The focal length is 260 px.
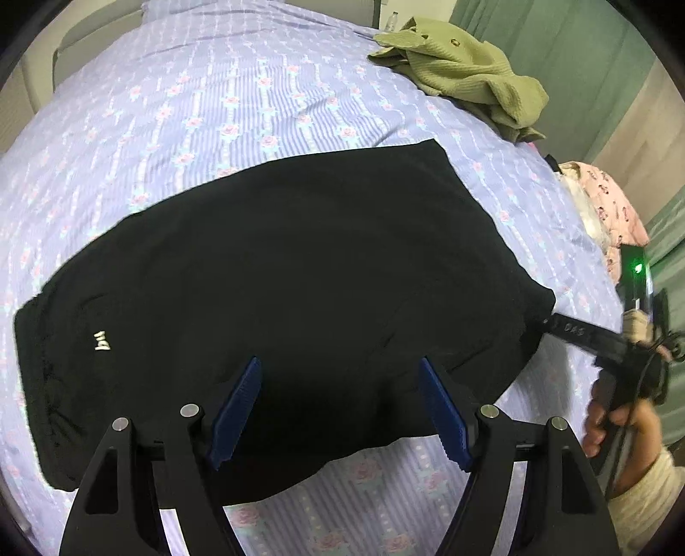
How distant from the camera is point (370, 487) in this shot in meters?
0.153

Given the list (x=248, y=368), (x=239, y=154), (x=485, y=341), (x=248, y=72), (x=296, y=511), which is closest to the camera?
(x=248, y=368)

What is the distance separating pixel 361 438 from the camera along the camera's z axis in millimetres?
164

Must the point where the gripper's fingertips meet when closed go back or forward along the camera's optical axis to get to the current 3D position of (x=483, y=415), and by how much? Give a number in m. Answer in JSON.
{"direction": "back", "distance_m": 0.061}

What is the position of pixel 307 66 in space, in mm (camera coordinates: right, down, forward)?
(-62, -440, 376)

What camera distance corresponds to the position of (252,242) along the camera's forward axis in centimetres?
19.8

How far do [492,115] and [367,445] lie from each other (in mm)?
668

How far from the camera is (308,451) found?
0.502 feet

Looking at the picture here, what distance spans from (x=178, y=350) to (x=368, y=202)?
8.01 inches

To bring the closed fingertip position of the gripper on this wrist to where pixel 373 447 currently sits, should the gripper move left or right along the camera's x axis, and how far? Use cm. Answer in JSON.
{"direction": "right", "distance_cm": 2.5}

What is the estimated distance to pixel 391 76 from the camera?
432 millimetres

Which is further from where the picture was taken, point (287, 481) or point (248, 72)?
point (248, 72)

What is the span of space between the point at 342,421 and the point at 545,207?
1.584 feet

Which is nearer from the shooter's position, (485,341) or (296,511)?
(296,511)

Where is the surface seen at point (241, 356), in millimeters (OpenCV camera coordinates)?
(-65, 44, 163)

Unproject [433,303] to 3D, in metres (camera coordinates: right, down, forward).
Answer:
(0.080, 0.012, 0.212)

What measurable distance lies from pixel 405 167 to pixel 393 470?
29.9cm

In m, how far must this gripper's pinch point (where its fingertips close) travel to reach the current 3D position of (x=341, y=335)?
0.055

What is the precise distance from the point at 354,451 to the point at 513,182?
0.452 metres

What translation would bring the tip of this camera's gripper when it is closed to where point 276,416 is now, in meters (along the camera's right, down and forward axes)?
(-0.041, 0.048, 0.023)

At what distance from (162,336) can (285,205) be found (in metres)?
0.147

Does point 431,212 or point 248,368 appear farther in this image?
point 431,212

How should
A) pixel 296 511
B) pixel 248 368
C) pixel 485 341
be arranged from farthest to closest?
pixel 485 341, pixel 296 511, pixel 248 368

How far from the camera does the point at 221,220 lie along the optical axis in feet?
0.654

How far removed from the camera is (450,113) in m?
0.399

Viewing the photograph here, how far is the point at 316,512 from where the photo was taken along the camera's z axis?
139mm

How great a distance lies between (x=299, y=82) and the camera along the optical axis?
0.338 metres
